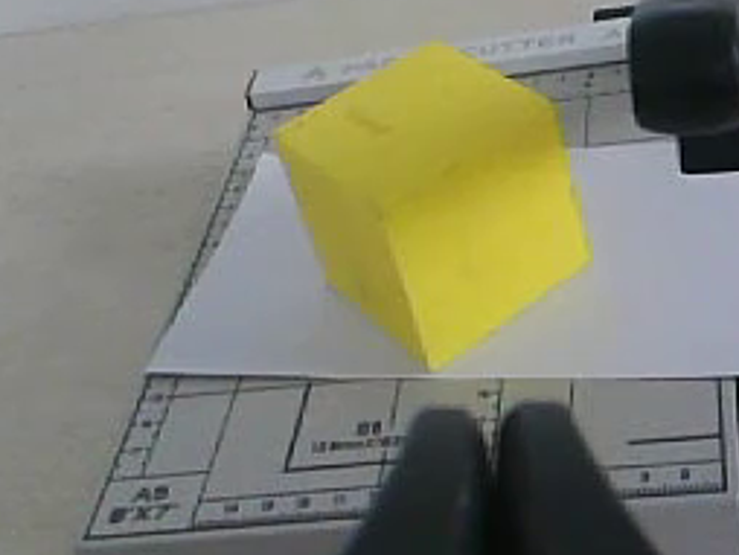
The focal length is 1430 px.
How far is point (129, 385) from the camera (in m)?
0.498
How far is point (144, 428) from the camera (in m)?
0.421
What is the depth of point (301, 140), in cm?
41.6
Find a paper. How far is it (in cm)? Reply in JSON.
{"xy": [705, 280], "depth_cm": 42.0}
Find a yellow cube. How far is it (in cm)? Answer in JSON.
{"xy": [432, 172], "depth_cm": 38.9}
